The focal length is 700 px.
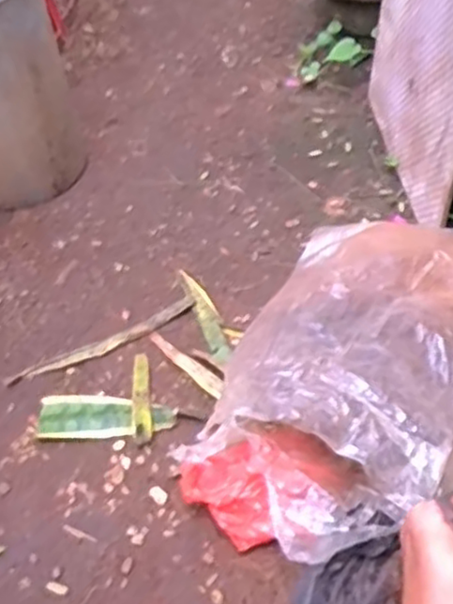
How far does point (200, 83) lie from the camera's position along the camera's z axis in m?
1.32

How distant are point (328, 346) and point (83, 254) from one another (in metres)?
0.52

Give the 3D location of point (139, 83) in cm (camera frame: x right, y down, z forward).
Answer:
(-17.1, -42.7, 134.1)

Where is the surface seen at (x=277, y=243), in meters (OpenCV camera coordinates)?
(0.073, -0.085, 1.002)

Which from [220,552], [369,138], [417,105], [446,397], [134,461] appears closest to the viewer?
[446,397]

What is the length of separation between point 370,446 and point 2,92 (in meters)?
0.74

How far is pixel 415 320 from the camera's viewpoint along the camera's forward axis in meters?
0.67

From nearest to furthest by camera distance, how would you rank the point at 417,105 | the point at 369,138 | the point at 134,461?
1. the point at 134,461
2. the point at 417,105
3. the point at 369,138

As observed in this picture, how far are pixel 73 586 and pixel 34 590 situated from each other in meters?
0.04

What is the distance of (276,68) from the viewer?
4.342 ft

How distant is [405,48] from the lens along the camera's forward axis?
992mm

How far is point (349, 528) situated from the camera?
0.66 metres

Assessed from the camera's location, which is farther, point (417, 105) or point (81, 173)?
point (81, 173)

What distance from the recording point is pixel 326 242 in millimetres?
836

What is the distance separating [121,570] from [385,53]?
0.84 meters

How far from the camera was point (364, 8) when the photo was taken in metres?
1.24

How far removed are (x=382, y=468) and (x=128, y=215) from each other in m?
0.66

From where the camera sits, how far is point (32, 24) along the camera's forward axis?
0.96 metres

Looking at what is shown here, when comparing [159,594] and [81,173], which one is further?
[81,173]

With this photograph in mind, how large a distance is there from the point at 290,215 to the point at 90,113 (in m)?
0.47

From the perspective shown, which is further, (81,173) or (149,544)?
(81,173)

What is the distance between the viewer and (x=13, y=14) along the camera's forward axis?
92.2cm

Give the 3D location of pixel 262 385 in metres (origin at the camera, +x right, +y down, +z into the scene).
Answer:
(0.030, 0.069, 0.582)
